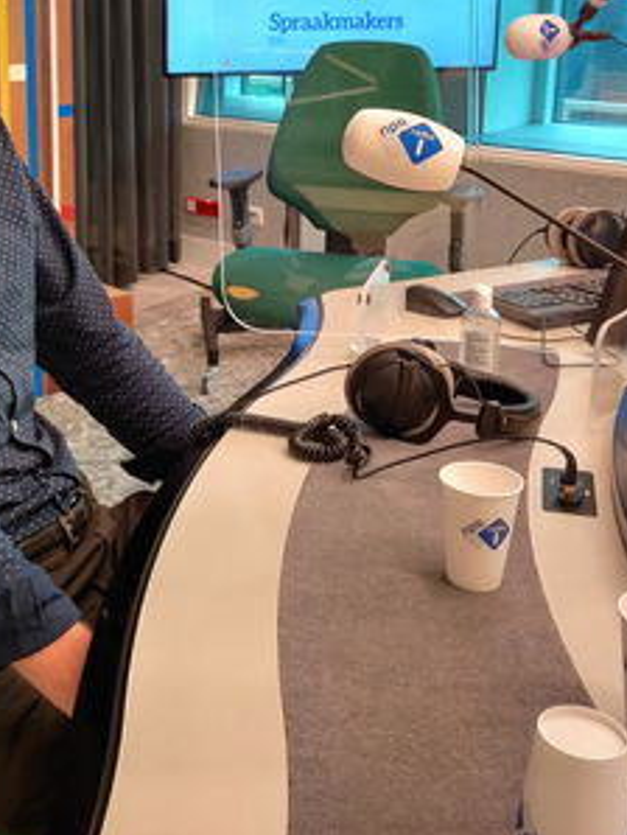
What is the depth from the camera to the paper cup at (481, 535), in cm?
106.0
